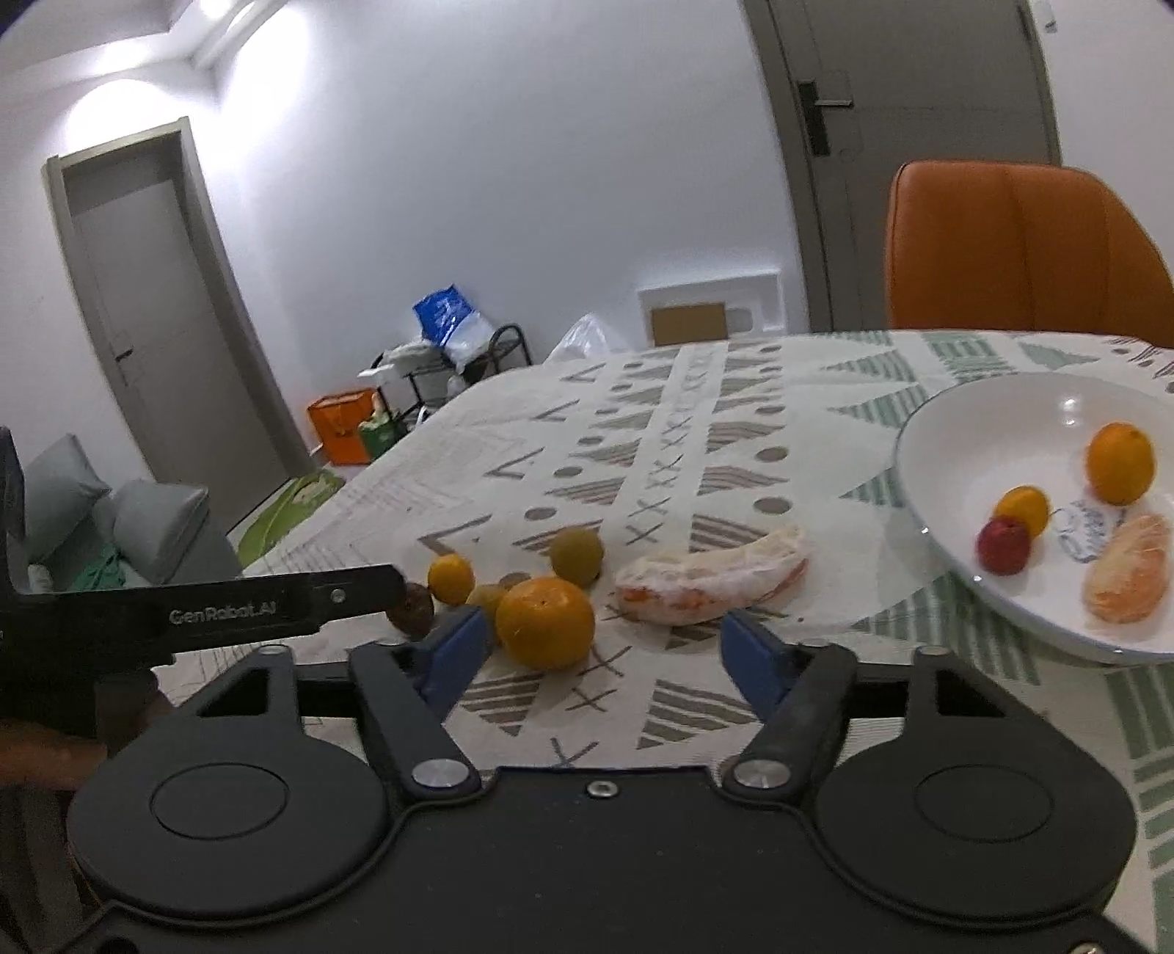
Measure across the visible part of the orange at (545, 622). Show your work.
Physical span ≈ 3.7 cm
Edge pixels: (542, 577), (549, 669)
Span in the image = √((549 − 542)² + (669 − 577)²) = 92 px
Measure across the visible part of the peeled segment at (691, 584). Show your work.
Physical span ≈ 8.2 cm
Edge pixels: (617, 601), (808, 560)
Span in the image = √((808 − 617)² + (601 − 560)²) = 195 px
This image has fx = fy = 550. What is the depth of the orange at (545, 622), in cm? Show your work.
Depth = focal length × physical span ÷ span in the image = 550 × 3.7 ÷ 92 = 22.1 cm
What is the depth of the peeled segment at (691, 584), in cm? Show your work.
Depth = focal length × physical span ÷ span in the image = 550 × 8.2 ÷ 195 = 23.1 cm
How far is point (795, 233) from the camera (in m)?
1.44
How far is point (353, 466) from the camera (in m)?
2.46
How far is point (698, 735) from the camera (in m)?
0.17
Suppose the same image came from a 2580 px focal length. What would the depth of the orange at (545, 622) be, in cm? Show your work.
Depth = focal length × physical span ÷ span in the image = 2580 × 3.7 ÷ 92 = 103.8 cm
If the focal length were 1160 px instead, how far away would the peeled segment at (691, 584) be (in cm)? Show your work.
Depth = focal length × physical span ÷ span in the image = 1160 × 8.2 ÷ 195 = 48.8 cm
